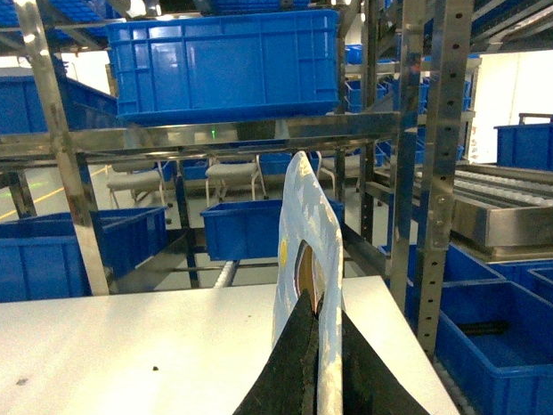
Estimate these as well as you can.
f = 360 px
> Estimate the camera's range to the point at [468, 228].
roughly 69.8 cm
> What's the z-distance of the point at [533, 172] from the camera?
roughly 114.1 cm
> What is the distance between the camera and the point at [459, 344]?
roughly 93.0 cm
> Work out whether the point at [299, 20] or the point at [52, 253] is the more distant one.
the point at [52, 253]
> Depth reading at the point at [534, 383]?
roughly 77.1 cm
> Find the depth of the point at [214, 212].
roughly 117.9 cm
